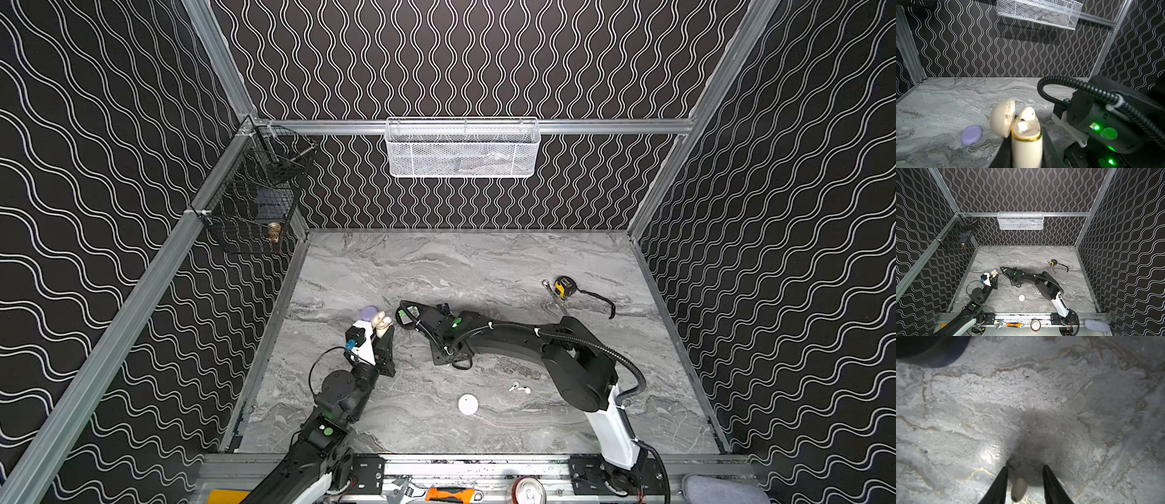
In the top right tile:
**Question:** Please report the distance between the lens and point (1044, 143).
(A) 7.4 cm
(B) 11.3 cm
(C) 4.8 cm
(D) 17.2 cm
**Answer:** (A)

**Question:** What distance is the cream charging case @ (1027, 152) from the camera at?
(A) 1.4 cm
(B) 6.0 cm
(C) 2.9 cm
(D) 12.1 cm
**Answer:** (B)

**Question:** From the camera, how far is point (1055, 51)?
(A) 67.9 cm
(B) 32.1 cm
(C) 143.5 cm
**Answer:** (A)

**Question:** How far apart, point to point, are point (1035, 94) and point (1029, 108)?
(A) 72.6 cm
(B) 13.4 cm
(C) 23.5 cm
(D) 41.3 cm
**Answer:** (D)

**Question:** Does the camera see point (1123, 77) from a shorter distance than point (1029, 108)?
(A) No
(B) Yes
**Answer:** (A)

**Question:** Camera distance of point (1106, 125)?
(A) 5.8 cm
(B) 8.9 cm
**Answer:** (B)

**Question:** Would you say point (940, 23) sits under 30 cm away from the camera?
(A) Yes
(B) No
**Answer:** (B)

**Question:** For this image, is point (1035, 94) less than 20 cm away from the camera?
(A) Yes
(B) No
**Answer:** (B)

